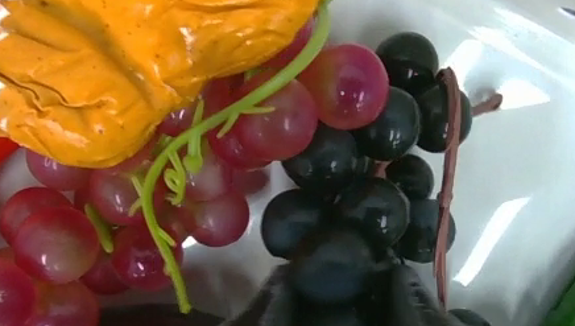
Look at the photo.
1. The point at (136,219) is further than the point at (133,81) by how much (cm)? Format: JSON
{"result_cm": 4.1}
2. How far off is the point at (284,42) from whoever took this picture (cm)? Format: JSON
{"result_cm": 10.3}
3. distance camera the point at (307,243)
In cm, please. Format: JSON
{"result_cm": 11.9}
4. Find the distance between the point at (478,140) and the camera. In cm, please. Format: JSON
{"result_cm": 17.4}
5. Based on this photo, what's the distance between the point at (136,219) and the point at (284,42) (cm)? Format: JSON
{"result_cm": 6.3}
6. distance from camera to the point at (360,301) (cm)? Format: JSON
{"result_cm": 11.6}
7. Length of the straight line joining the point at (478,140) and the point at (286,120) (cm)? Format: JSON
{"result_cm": 8.3}
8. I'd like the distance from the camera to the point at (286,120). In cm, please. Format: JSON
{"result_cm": 11.6}
